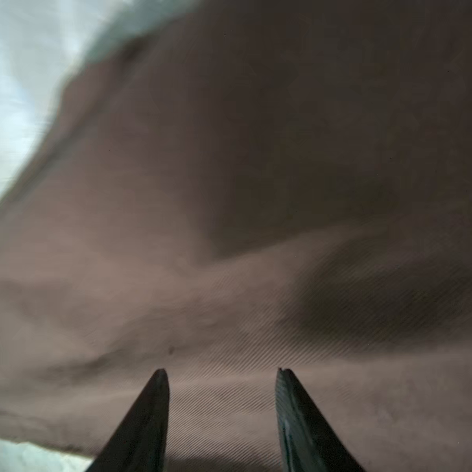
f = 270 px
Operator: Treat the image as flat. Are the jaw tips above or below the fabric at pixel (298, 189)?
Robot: below
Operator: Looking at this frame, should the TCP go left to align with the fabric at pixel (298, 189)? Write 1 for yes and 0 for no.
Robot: 0
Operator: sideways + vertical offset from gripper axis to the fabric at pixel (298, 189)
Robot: right: 0.030 m, up: 0.056 m
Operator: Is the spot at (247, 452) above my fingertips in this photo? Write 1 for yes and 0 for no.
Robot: 0
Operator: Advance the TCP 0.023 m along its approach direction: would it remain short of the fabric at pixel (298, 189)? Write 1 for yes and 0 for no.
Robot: 1
